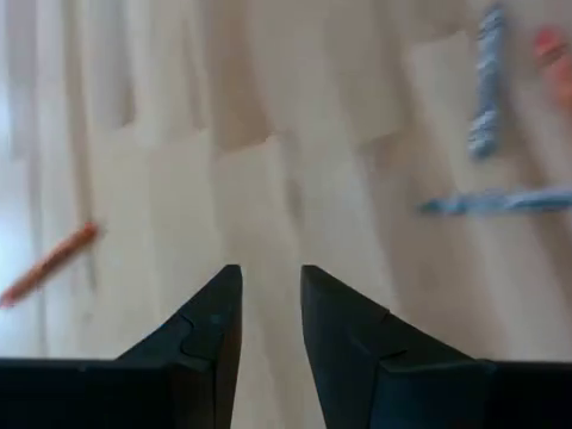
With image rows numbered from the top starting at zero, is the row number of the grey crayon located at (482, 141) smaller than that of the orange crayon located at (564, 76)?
no
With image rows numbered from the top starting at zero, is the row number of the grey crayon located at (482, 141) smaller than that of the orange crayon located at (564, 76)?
no
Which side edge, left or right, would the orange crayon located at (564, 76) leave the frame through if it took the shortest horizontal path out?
right
